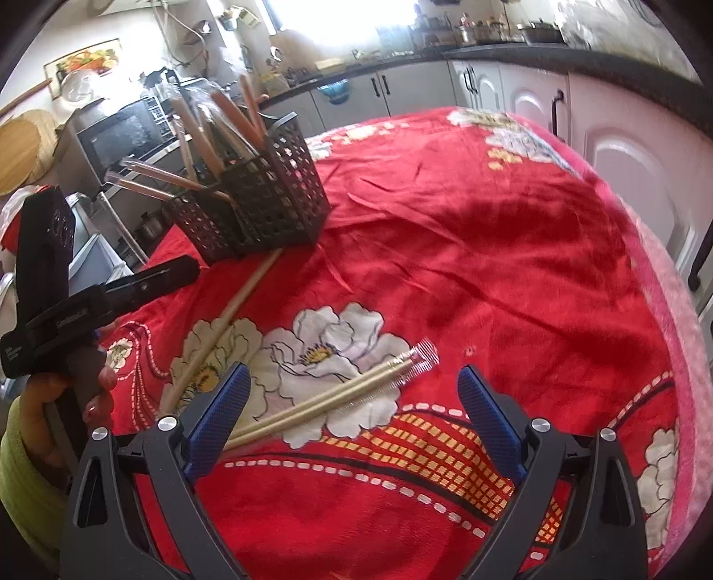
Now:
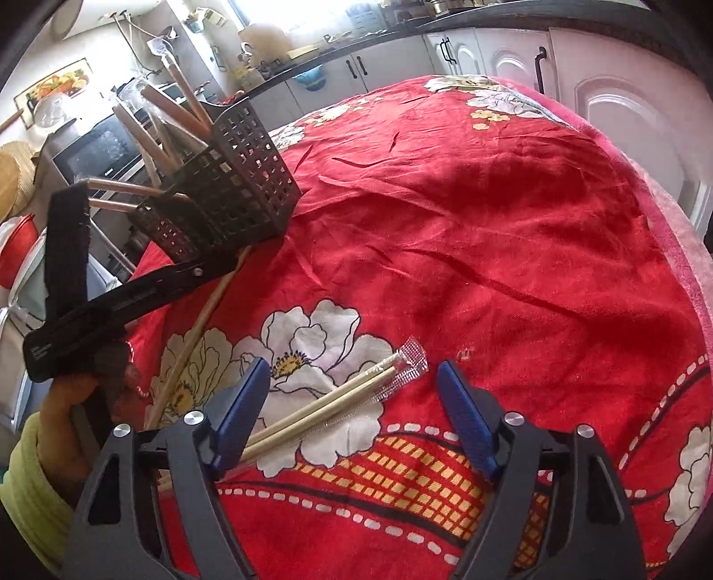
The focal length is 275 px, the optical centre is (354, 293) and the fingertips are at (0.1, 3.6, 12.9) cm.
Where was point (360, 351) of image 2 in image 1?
[383, 346]
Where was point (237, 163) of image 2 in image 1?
[282, 173]
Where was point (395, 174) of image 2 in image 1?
[419, 202]
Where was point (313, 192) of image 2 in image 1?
[343, 209]
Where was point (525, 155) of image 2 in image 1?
[531, 197]
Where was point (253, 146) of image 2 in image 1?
[296, 160]
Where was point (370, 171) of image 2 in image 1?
[397, 197]
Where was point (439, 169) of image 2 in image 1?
[457, 203]
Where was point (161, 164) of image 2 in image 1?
[209, 162]
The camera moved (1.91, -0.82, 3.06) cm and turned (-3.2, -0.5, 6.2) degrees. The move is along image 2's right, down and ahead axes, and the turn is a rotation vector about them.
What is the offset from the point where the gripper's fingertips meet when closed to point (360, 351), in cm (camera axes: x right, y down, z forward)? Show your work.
Same point in image 1: (383, 346)
Lens distortion: small
Without the rotation = (383, 346) rotated by (3.2, 0.5, -6.2) degrees = (390, 327)
Shift in x = 390 - 360 = 30 px
Pixels from centre = 390 - 354 = 36 px
Depth = (focal length * move right - pixels from centre * move ahead) / shift = (275 * 1.91 - 36 * 3.06) / 30 = (525.25 - 110.16) / 30 = 415.09 / 30 = 13.8 cm
Right of the camera = (x - centre x) * depth / focal length = (360 - 354) * 13.8 / 275 = 0.3 cm
Down from the camera = (y - centre y) * depth / focal length = (351 - 293) * 13.8 / 275 = 2.9 cm
From the fingertips = (right, down, depth) - fingertips = (0.3, 2.9, 13.8) - (0.1, 3.6, 12.9) = (0.2, -0.7, 0.9) cm
Between the fingers? maybe
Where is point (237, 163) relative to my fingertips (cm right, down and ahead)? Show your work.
Same point in image 1: (282, 173)
Lens distortion: too large to triangulate
Estimated depth ~ 17.9 cm
Right of the camera ~ -8.9 cm
Down from the camera ~ -10.0 cm
From the fingertips = (right, down, depth) - fingertips = (-8.9, -10.0, 17.9) - (0.1, 3.6, 12.9) = (-9.0, -13.6, 5.0) cm
Between the fingers? no
